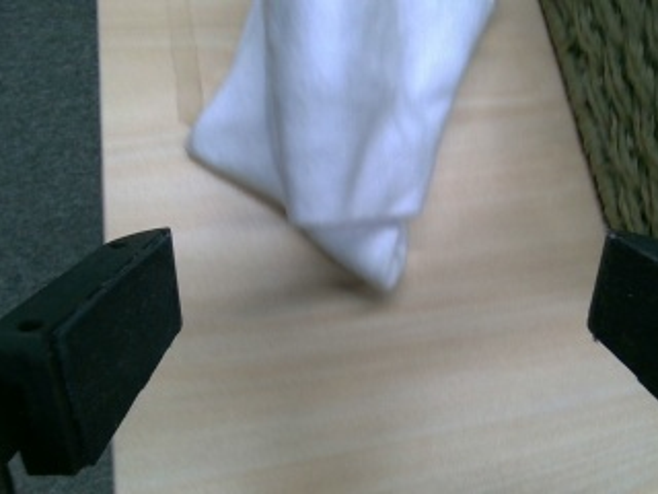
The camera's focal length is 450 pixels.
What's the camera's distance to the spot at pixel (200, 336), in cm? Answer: 14.9 cm.
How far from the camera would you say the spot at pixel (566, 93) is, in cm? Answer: 18.3 cm.
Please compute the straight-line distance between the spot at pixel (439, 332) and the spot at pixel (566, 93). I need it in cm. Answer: 11.7 cm.
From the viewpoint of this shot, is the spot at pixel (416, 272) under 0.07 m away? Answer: No.
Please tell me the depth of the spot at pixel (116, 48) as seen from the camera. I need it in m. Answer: 0.173 m.
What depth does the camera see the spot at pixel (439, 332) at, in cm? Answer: 15.5 cm.
